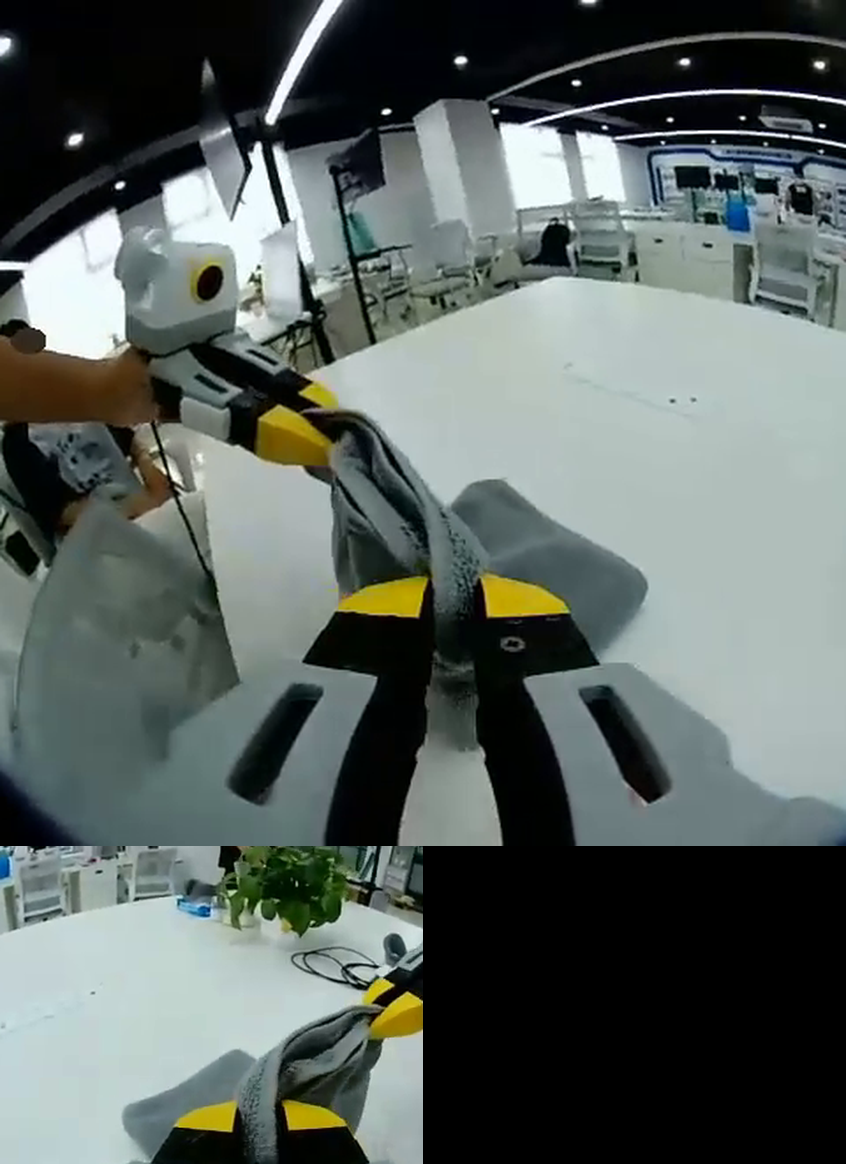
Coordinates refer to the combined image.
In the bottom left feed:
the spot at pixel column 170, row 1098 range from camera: 308 millimeters
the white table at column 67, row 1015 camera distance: 429 millimeters
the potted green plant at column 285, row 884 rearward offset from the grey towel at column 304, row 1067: 483 millimeters
